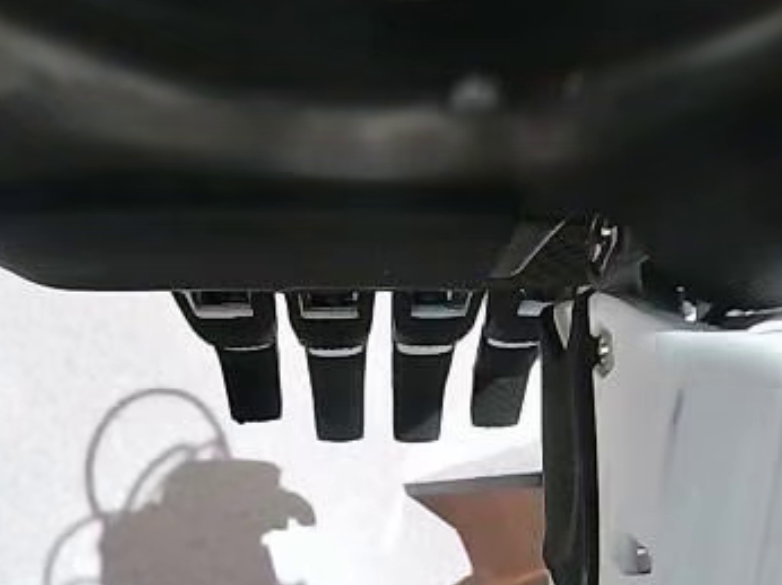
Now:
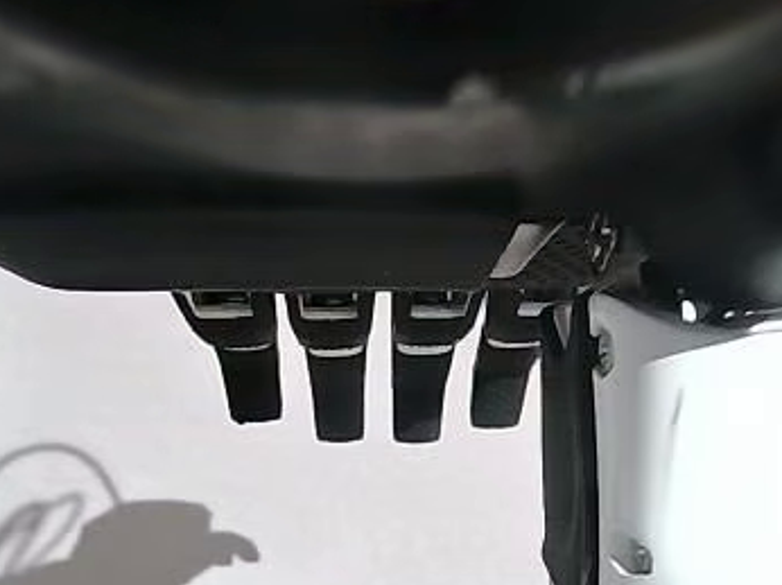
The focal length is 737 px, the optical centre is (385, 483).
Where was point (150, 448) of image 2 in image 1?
[119, 347]
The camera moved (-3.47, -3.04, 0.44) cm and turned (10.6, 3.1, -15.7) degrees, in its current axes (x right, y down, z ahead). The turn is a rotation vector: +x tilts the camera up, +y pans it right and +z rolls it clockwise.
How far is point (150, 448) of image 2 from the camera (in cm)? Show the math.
In image 1: (119, 347)
Lens distortion: small
Without the rotation = (119, 347) rotated by (-10.6, -3.1, 15.7) degrees = (109, 410)
Shift in x = 109 − 150 = -41 px
Pixels from centre = 109 − 385 = -276 px
Depth = (focal length × move right − pixels from centre × move ahead) / shift = (737 × (-3.47) − (-276) × 0.44) / (-41) = (-2557.39 − (-121.44)) / (-41) = -2435.95 / (-41) = 59.4 cm
